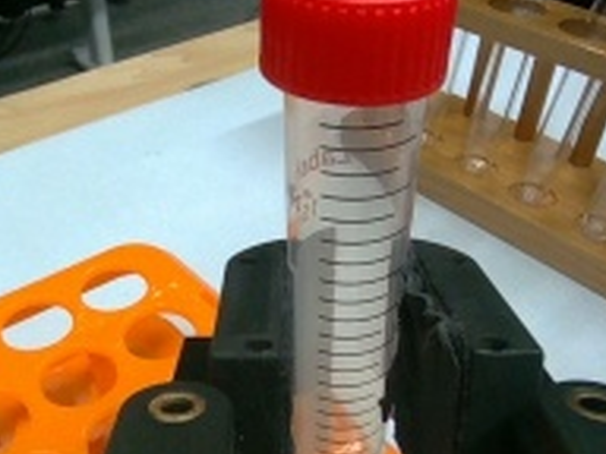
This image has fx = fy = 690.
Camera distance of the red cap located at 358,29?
6.0cm
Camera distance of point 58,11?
215.8cm
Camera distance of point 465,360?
7.5cm
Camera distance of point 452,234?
29.1cm
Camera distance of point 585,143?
30.6cm
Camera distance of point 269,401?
7.5cm
